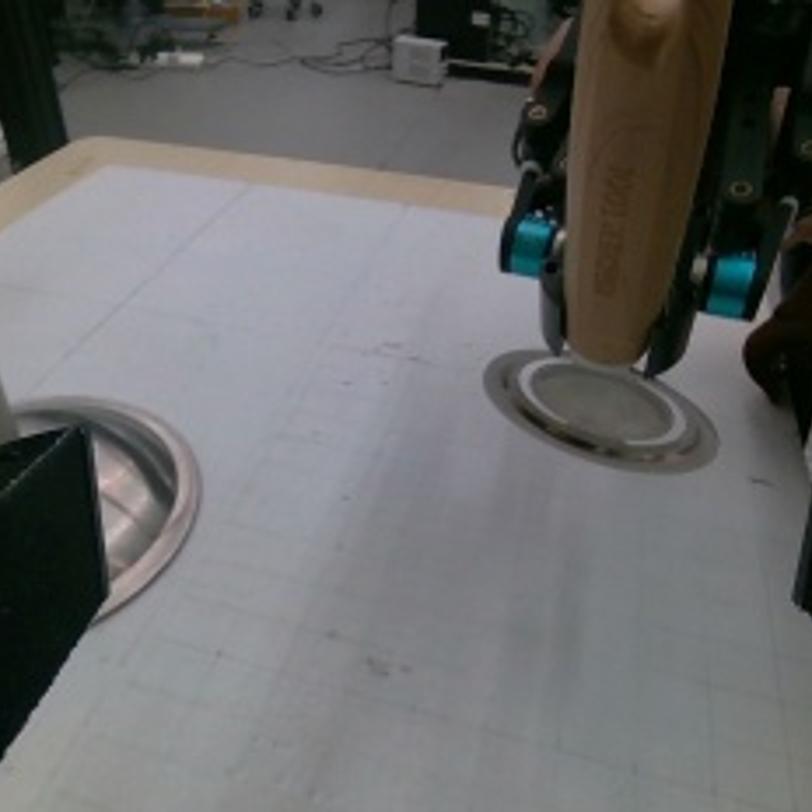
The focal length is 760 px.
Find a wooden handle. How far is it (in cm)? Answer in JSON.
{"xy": [649, 57], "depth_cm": 12.2}
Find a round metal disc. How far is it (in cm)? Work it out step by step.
Pixel: (603, 411)
Endpoints: (488, 384), (715, 441)
Size in the image = sqrt((715 - 488)**2 + (441 - 384)**2) = 234 px
Actual size ~ 11.4 cm
Distance from the camera = focal length * actual size / size in the image = 760 * 11.4 / 234 = 37.0 cm
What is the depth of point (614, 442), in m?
0.363
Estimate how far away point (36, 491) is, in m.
0.080
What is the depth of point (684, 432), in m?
0.371
